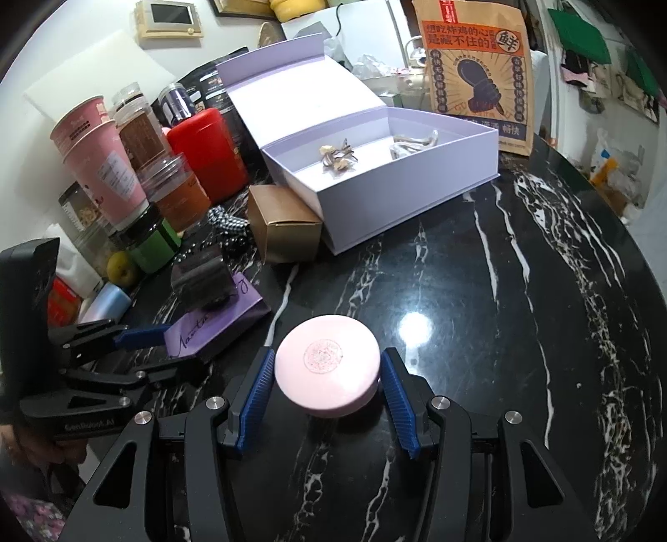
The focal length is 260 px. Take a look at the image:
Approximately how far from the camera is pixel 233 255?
0.849 ft

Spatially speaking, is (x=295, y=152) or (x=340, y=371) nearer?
(x=340, y=371)

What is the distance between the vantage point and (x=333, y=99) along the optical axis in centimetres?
34.5

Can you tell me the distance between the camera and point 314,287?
0.195 meters

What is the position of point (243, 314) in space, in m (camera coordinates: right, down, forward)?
(-0.060, 0.021, 0.173)

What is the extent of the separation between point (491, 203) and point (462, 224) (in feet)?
0.173

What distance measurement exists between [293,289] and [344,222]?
6.6 cm

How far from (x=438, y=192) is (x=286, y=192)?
0.484ft

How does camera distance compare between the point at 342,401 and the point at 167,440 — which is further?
the point at 342,401

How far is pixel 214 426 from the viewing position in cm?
6.7

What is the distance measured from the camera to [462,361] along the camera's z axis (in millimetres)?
125

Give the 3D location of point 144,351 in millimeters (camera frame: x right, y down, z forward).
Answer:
(-182, 66, 201)

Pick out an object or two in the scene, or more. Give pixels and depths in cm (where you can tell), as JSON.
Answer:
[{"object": "round pink compact", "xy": [327, 371], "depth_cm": 10.7}, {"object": "open lilac gift box", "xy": [388, 184], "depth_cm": 18.9}, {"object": "snack bag", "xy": [475, 71]}]

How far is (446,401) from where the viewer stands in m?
0.076

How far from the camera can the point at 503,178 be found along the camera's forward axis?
22.9 centimetres

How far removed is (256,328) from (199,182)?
273 mm

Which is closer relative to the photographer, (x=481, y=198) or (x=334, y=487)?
(x=334, y=487)

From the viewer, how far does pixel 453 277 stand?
0.165 metres
